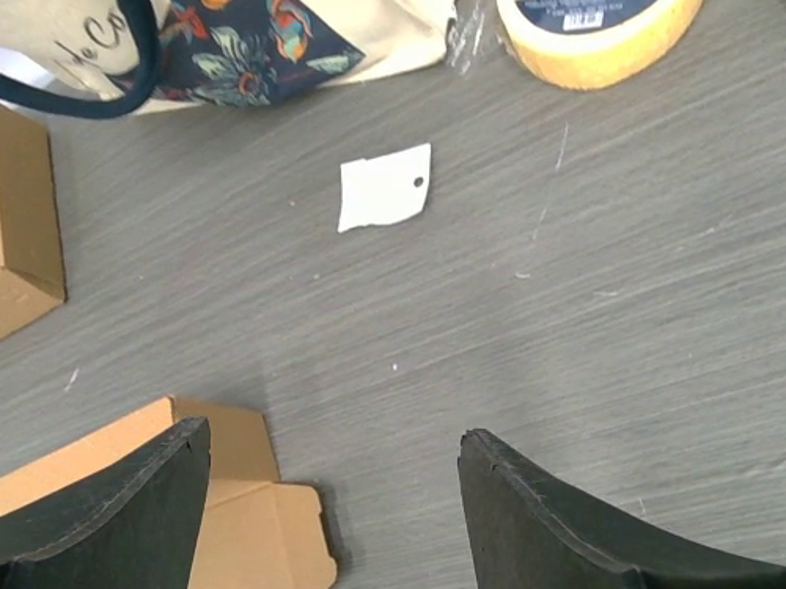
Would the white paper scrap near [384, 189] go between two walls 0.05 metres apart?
no
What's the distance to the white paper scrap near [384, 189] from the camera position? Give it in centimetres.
41.2 centimetres
